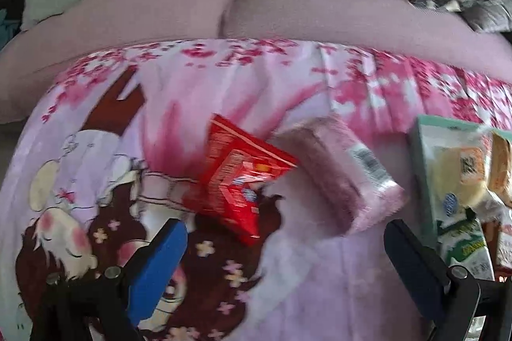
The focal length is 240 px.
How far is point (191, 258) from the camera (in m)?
0.167
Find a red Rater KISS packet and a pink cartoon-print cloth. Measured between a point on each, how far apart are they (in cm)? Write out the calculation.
Red Rater KISS packet: pixel (240, 162), depth: about 15.8 cm
Pink cartoon-print cloth: pixel (312, 309), depth: about 15.1 cm
Difference across the image: about 12.0 cm
Depth difference = 15.8 - 15.1 = 0.7 cm
Total distance = sqrt(difference across the image^2 + depth difference^2) = sqrt(12.0^2 + 0.7^2) = 12.0 cm
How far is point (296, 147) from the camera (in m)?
0.198
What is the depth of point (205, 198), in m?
0.154
